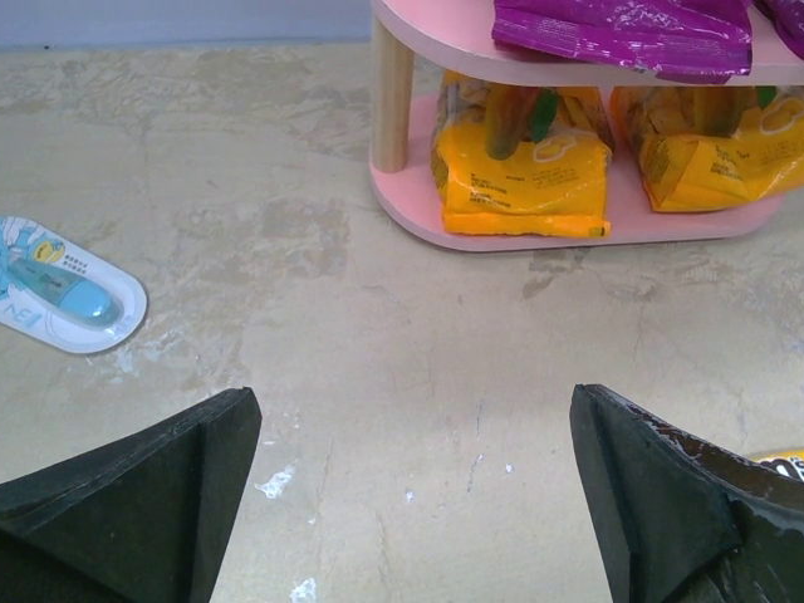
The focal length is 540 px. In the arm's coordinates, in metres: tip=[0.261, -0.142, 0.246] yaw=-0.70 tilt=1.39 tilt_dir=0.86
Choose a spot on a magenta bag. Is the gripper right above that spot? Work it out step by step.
Magenta bag: pixel (681, 38)
Where the gripper would land: (393, 537)
Offset right in the picture ~ 0.125 m
Offset up in the picture ~ 0.196 m
Picture right, in the arm's axes = (cos(yaw), sin(yaw)) = (cos(-0.70), sin(-0.70)) = (0.765, -0.644)
Picture up, in the arm's axes = (-sin(yaw), cos(yaw)) = (0.644, 0.765)
Move = offset right * picture right + offset up * picture up = 0.125 * (0.765, -0.644) + 0.196 * (0.644, 0.765) = (0.222, 0.069) m
New position = tip + move = (0.261, -0.142) + (0.222, 0.069) = (0.483, -0.073) m
Distance to move = sqrt(0.222**2 + 0.069**2) = 0.232 m
Lined up (within 0.02 m)? 0.232 >= 0.02, so no
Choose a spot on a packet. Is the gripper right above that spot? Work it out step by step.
Packet: pixel (19, 275)
Where the gripper would land: (393, 537)
Offset right in the picture ~ -0.280 m
Offset up in the picture ~ 0.164 m
Picture right, in the arm's axes = (cos(yaw), sin(yaw)) = (cos(-0.70), sin(-0.70)) = (0.765, -0.644)
Picture up, in the arm's axes = (-sin(yaw), cos(yaw)) = (0.644, 0.765)
Move = offset right * picture right + offset up * picture up = -0.280 * (0.765, -0.644) + 0.164 * (0.644, 0.765) = (-0.109, 0.306) m
New position = tip + move = (0.261, -0.142) + (-0.109, 0.306) = (0.152, 0.164) m
Distance to move = sqrt((-0.109)**2 + 0.306**2) = 0.325 m
Lined up (within 0.02 m)? 0.325 >= 0.02, so no
